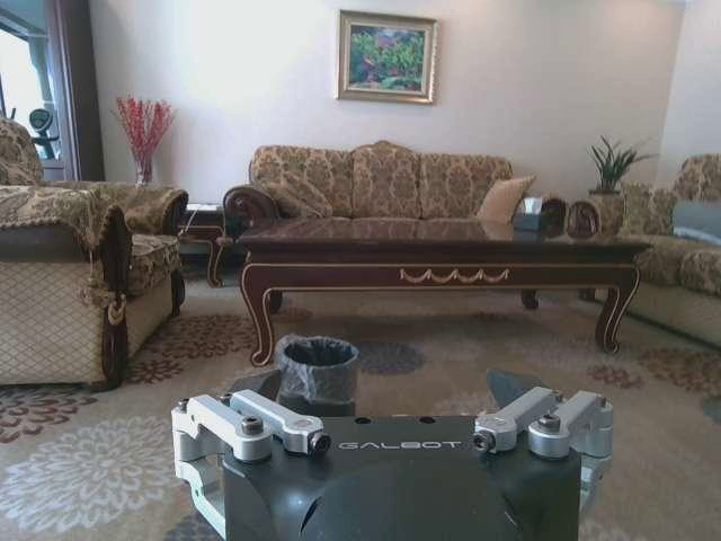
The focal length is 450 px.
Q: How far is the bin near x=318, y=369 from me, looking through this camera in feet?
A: 3.7
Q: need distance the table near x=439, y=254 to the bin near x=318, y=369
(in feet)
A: 2.7
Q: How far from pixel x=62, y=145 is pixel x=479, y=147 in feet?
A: 10.4
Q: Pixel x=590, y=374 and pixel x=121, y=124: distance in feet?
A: 11.8
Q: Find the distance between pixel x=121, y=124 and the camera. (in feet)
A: 11.2
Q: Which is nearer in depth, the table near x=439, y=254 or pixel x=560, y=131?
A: table near x=439, y=254
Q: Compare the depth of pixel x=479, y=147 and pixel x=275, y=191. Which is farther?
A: pixel x=479, y=147
